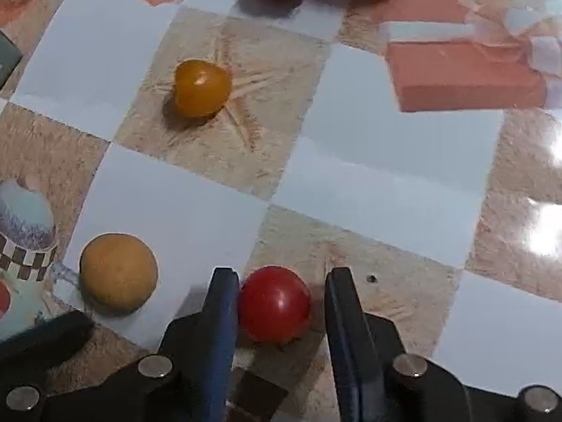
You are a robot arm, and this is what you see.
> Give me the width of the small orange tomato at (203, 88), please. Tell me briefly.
Best guess: 19 mm.
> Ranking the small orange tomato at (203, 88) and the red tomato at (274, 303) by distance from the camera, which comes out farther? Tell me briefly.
It's the small orange tomato.
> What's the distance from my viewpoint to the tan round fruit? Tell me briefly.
That's 126 mm.
